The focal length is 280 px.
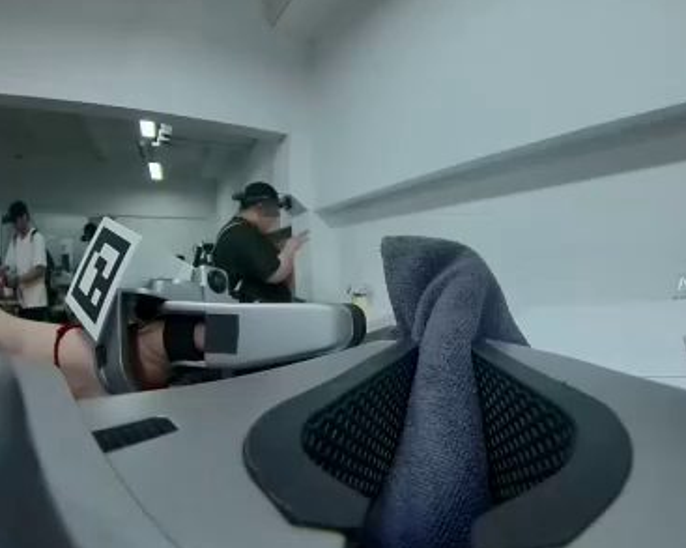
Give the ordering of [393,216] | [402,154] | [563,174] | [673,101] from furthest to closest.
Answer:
[393,216], [402,154], [563,174], [673,101]

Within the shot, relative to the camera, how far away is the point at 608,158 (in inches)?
24.57

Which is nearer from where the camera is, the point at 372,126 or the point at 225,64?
the point at 372,126

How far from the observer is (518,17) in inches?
25.95

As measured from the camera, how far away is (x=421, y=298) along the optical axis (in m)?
0.12

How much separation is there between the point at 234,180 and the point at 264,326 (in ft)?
12.91

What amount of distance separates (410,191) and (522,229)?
71.8cm

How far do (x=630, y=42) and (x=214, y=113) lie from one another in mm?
2537

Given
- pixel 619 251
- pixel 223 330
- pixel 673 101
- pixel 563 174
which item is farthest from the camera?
pixel 563 174

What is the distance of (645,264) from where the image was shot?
23.52 inches

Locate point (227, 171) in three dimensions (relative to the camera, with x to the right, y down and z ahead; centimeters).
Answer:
(-164.5, -131.4, 380.1)

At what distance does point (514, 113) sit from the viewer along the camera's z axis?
789 mm

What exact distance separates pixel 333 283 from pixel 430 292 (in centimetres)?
226.2

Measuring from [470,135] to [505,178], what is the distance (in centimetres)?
24.9

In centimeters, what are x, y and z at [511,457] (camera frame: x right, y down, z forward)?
(4.6, 6.1, 7.4)

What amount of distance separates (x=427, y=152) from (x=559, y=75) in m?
0.70

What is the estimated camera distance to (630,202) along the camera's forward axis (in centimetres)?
59.7

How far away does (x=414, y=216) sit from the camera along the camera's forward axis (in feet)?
5.05

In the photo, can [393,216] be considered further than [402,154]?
Yes

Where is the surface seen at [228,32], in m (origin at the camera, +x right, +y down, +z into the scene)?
(-1.118, -1.875, 1.881)

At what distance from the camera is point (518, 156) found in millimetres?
916

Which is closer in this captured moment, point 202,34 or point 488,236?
point 488,236

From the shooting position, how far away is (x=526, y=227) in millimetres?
974
